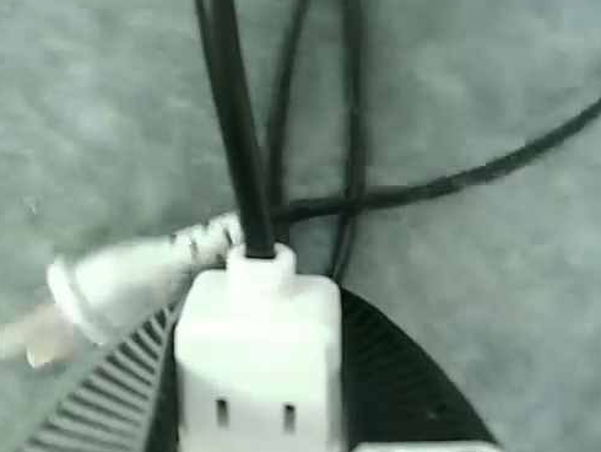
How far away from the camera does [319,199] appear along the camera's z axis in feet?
0.405

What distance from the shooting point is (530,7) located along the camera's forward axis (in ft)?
0.365

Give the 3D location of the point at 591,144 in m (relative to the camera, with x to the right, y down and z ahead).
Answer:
(0.062, -0.017, 0.123)

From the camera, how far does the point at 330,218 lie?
125 millimetres

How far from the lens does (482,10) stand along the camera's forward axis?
11.1 centimetres

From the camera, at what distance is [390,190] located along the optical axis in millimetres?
124

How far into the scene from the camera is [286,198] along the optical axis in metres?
0.123

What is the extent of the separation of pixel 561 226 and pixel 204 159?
0.265 feet

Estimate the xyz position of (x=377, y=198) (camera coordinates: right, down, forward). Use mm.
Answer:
(17, -6, 124)

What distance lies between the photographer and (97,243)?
0.400 feet

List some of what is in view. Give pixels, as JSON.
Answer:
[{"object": "black cord", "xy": [234, 95]}, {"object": "socket", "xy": [259, 403]}, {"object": "white plug", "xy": [117, 280]}]

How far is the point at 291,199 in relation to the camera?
4.84 inches
